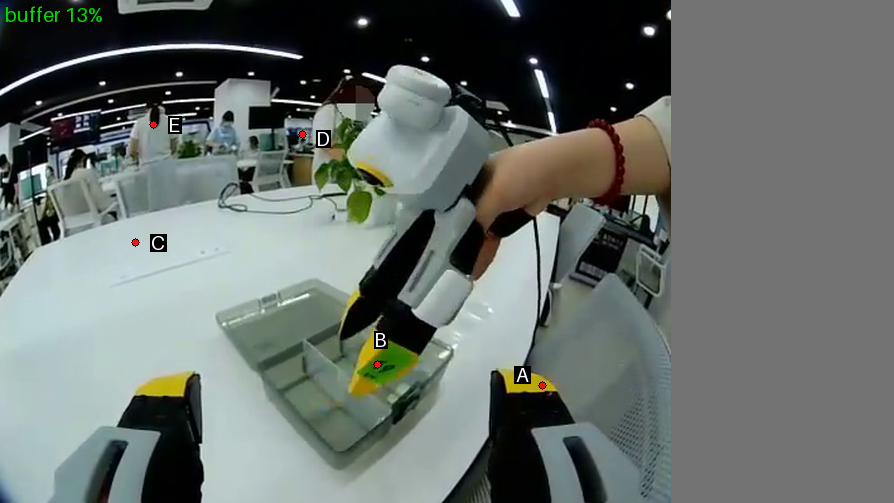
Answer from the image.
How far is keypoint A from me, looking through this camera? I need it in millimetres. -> 71
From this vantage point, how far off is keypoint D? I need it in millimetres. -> 5578
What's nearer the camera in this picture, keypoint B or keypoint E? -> keypoint B
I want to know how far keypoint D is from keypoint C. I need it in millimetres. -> 5624
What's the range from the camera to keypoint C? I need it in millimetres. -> 606
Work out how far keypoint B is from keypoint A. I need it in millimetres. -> 93
